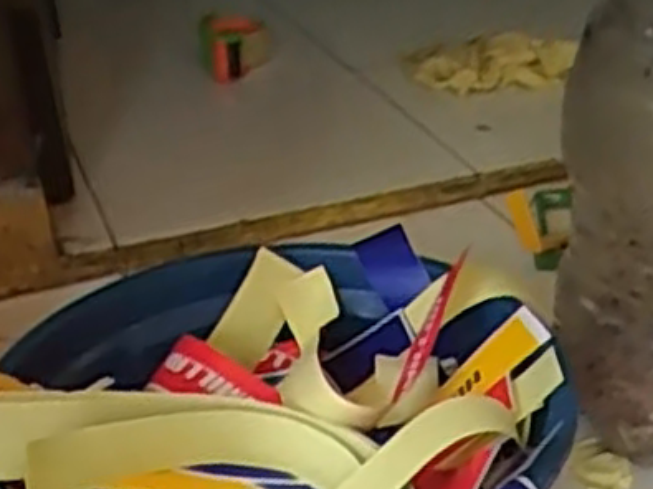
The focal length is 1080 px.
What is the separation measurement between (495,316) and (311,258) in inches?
6.13

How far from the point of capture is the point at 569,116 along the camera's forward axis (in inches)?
28.99

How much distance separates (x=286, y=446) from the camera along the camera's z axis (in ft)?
2.238

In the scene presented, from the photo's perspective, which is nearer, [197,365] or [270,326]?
[197,365]

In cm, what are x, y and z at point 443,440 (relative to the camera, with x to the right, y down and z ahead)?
(6.7, 11.2, 60.8)

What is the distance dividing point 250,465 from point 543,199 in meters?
0.593

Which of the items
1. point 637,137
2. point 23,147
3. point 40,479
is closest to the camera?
point 40,479

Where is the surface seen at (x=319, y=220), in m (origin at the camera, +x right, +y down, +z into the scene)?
(-0.006, -0.025, 1.158)

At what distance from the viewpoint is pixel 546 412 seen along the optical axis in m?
0.641

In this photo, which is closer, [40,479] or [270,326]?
[40,479]

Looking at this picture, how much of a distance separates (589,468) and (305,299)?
0.246 meters

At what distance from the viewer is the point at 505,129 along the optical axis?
1343mm

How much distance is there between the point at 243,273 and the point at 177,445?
0.177 metres

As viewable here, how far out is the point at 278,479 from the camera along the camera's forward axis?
68.4 cm

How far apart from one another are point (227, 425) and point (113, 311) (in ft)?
0.467

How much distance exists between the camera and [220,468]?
2.223 feet

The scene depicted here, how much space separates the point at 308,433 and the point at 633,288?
0.764 ft

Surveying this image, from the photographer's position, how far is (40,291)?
104.6cm

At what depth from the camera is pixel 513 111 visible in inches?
52.82

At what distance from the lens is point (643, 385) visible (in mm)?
734

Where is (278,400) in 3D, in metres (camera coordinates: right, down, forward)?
(-0.031, 0.102, 0.703)

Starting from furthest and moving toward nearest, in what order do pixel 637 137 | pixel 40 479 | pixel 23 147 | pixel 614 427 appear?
pixel 23 147, pixel 614 427, pixel 637 137, pixel 40 479

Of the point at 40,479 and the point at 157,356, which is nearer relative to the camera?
the point at 40,479
